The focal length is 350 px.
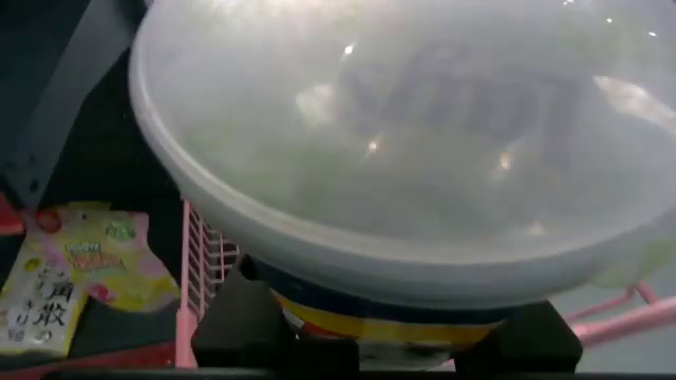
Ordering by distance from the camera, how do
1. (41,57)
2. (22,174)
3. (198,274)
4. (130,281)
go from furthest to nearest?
(130,281), (198,274), (41,57), (22,174)

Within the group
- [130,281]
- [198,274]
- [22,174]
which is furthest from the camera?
[130,281]

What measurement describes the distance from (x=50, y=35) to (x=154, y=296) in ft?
1.288

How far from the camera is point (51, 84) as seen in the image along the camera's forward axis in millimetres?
257

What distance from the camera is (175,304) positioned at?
575mm

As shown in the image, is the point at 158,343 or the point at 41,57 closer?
the point at 41,57

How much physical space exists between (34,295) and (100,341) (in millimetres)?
133

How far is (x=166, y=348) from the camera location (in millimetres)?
543

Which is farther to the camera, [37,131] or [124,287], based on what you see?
[124,287]

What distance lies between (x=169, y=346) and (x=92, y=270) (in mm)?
165

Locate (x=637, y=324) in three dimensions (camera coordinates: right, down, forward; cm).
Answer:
(25.2, 11.3, 28.8)

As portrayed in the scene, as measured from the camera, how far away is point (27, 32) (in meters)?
0.285

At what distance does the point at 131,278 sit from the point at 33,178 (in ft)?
1.019

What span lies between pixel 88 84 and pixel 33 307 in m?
0.446

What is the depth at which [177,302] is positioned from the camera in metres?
0.577

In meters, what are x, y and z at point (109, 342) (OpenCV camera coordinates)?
(-0.352, 0.239, 0.539)

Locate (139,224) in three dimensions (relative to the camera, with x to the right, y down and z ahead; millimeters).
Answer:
(-252, 45, 447)

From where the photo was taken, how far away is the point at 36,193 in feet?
0.764

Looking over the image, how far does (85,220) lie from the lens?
0.451 meters

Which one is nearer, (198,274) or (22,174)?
(22,174)

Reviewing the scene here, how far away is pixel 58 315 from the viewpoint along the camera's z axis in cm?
54.0

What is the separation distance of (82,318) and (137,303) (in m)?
0.102

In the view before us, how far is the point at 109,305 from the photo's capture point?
570 mm
